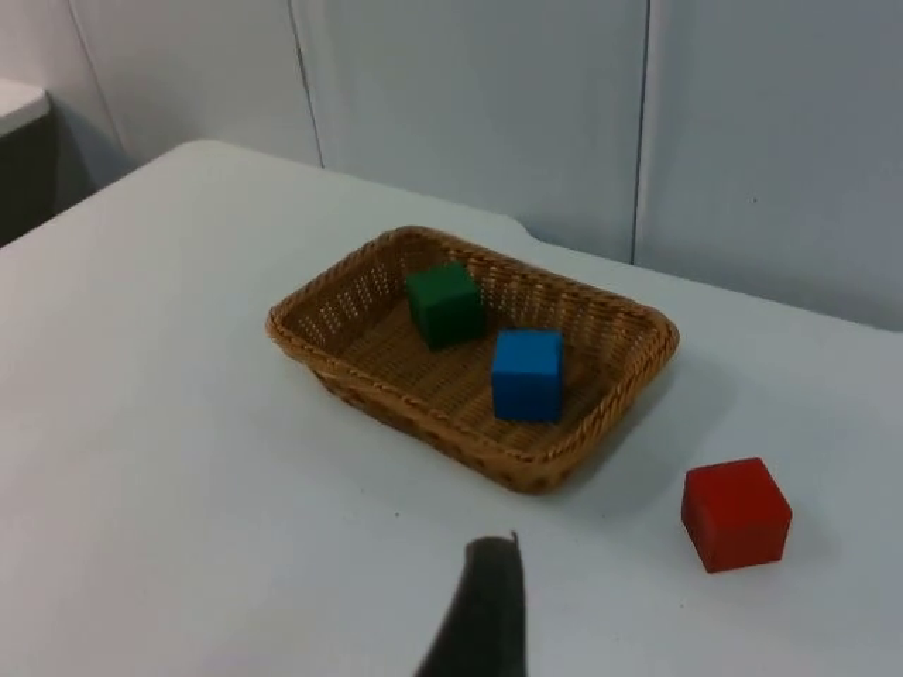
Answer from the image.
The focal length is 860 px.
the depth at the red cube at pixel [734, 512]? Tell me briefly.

About 20.9 inches.

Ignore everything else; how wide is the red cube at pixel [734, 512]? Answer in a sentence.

It measures about 2.6 inches.

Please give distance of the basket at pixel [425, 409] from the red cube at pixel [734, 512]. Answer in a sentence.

They're about 8.4 inches apart.

